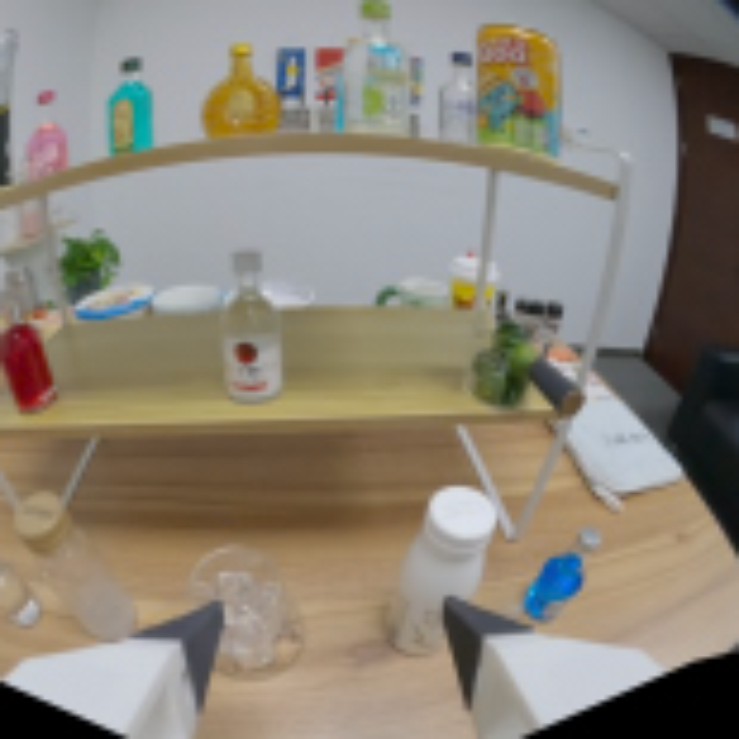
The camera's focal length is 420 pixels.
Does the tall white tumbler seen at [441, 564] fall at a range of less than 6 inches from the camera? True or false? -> False
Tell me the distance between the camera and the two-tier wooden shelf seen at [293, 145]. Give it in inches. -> The depth is 7.1 inches.
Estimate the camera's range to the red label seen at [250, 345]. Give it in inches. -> 9.8 inches, roughly.
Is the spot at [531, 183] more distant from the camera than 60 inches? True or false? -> True
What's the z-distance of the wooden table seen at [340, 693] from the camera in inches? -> It's 9.2 inches away.
